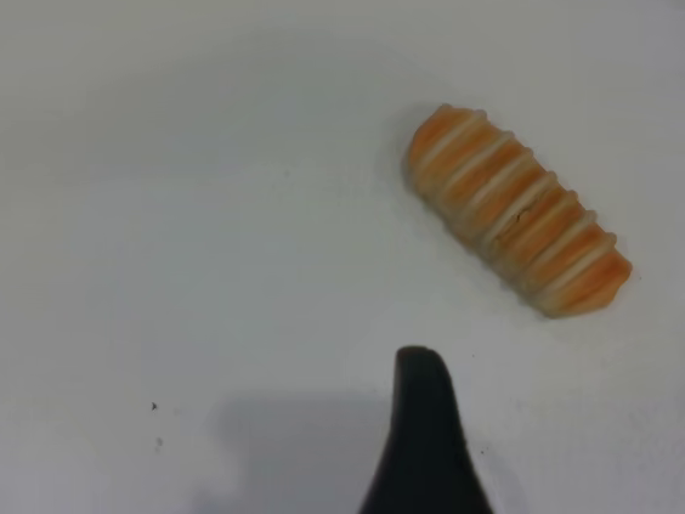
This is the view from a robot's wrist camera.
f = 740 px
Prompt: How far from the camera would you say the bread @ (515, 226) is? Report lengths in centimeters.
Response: 42.0

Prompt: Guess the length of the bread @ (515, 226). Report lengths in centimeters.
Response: 14.7

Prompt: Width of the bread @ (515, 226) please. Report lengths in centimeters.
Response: 6.4

